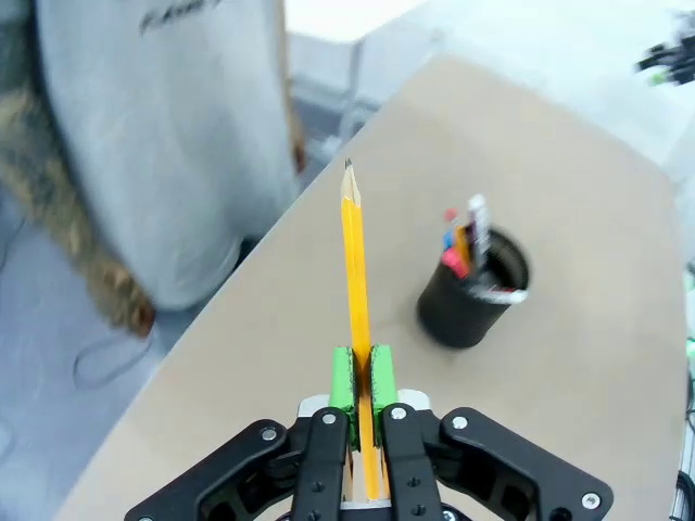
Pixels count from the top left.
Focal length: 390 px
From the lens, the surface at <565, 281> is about 44 cm away.
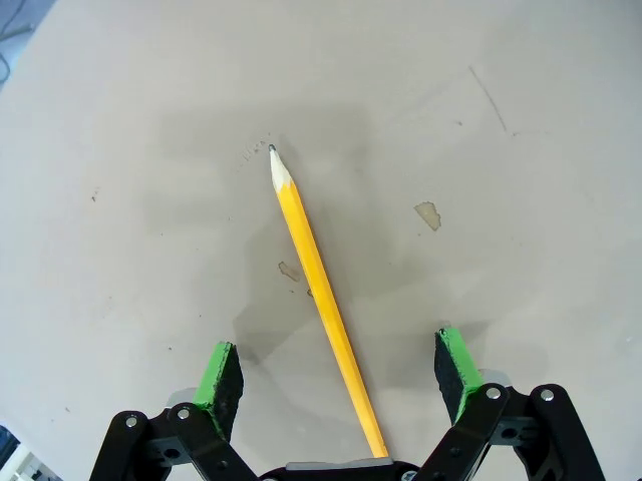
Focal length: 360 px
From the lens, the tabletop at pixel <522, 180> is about 13 cm away.
